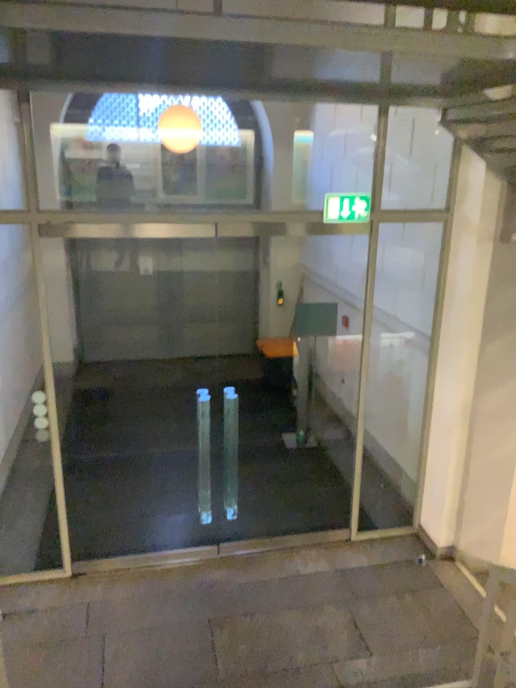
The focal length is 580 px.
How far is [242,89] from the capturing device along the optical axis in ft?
10.1

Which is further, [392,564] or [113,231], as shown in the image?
[392,564]

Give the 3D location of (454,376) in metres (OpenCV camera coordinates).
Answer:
(1.60, 0.32, 4.68)

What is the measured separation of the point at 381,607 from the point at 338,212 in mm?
3110

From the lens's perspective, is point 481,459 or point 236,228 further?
point 481,459

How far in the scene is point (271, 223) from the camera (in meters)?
4.54

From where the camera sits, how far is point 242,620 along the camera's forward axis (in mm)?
4375

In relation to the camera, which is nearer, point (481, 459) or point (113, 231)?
point (113, 231)

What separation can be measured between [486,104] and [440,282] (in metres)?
1.65

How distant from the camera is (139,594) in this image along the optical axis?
4.62 m

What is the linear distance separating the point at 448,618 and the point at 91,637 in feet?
8.80

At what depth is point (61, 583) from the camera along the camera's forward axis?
15.4ft

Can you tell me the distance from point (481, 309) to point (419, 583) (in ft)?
7.58

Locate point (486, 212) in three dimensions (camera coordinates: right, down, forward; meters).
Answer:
(1.71, -0.92, 4.28)

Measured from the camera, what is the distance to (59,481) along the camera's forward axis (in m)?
4.59

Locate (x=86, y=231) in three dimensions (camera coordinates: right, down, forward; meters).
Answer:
(-1.24, -0.76, 4.18)

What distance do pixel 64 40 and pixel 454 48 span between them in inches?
63.4

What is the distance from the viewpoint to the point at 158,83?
2957mm

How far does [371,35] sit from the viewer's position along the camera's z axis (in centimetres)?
239

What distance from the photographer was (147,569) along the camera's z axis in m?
4.87

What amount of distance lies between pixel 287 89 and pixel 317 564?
3.82 meters
